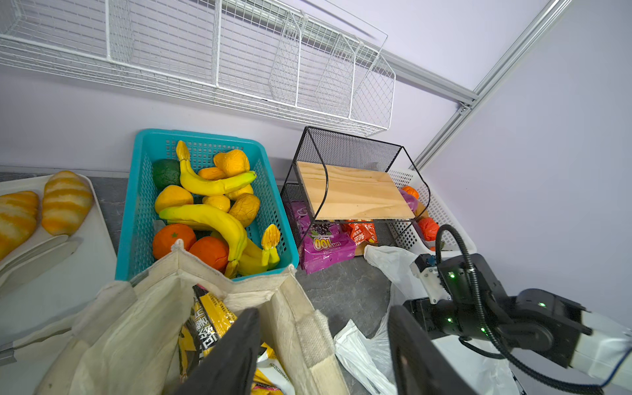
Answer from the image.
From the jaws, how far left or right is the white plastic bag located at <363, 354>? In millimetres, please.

right: 85 millimetres

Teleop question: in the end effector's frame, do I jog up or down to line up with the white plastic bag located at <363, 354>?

down

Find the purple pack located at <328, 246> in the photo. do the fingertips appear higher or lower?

lower

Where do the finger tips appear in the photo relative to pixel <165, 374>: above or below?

above

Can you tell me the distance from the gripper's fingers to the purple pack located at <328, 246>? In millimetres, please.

~419 millimetres

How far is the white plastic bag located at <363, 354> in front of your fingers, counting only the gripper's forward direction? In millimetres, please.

~187 millimetres

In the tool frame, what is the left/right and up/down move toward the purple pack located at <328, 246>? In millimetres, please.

right: 24 millimetres; down: 238 millimetres

